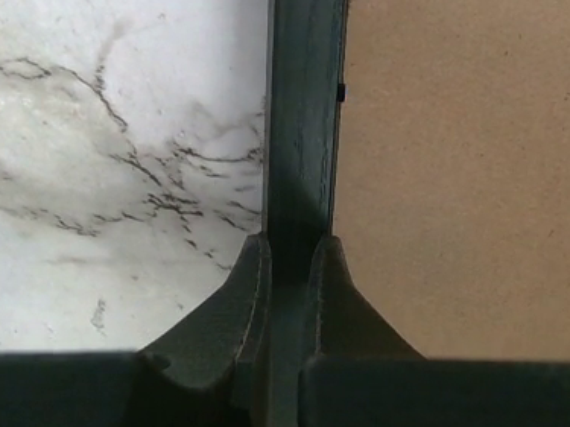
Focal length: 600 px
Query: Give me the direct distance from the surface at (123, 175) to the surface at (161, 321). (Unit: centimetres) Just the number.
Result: 4.6
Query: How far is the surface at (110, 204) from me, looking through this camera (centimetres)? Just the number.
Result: 16.2
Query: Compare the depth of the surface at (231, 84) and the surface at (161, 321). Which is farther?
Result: surface at (161, 321)
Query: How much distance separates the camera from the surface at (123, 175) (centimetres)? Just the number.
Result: 15.9
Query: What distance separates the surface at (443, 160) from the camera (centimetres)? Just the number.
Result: 15.8
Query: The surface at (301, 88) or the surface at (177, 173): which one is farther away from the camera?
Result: surface at (177, 173)
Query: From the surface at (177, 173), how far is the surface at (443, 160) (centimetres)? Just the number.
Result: 7.1
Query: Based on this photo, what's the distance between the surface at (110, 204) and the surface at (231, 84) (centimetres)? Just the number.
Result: 4.6
